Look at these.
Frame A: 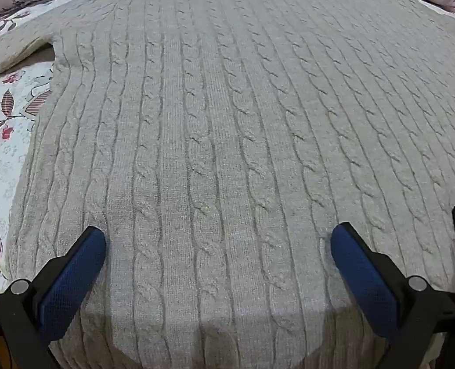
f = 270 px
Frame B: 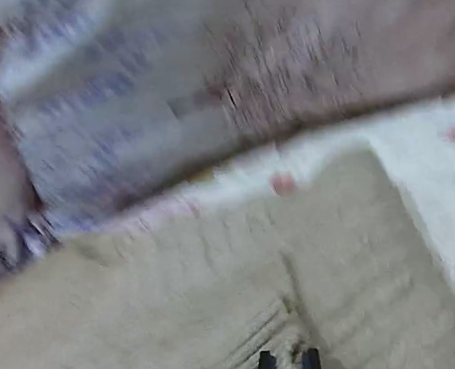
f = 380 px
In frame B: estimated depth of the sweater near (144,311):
18 centimeters
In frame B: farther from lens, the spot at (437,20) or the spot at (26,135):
the spot at (26,135)
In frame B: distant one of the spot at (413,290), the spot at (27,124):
the spot at (27,124)
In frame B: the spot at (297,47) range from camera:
23 centimeters
